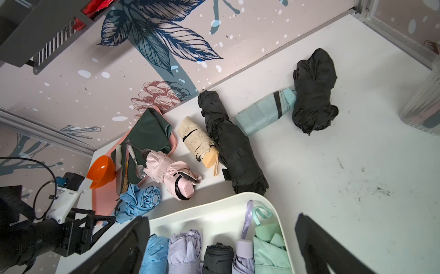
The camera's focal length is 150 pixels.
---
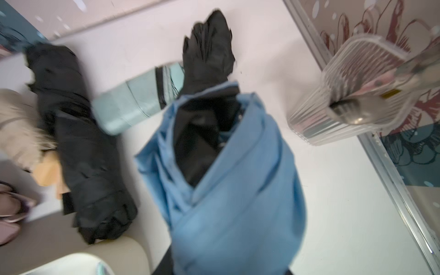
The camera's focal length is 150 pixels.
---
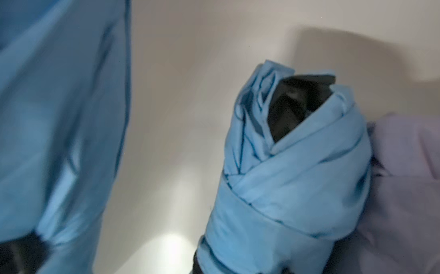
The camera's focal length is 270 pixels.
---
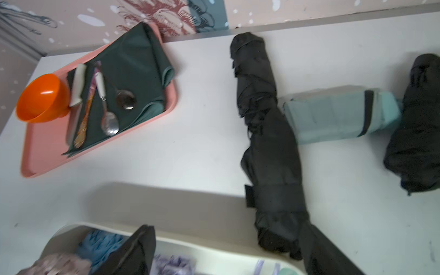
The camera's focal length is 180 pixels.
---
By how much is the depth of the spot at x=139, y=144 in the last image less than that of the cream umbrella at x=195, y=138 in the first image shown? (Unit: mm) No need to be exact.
57 mm.

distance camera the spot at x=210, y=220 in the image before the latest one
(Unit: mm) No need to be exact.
99 mm.

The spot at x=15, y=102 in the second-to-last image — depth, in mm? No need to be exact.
67 mm.

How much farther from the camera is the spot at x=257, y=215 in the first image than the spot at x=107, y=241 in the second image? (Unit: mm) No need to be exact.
87 mm.

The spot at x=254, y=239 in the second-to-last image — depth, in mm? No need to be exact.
86 mm.

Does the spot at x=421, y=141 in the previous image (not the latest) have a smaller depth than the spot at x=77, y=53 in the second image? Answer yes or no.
Yes.

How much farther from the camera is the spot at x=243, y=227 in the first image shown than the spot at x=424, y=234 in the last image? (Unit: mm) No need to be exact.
87 mm.

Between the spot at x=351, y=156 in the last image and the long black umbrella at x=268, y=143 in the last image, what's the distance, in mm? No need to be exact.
136 mm.

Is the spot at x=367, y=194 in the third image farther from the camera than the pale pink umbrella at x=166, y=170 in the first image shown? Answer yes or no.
No.

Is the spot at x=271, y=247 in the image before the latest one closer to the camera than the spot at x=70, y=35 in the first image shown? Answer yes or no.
Yes.

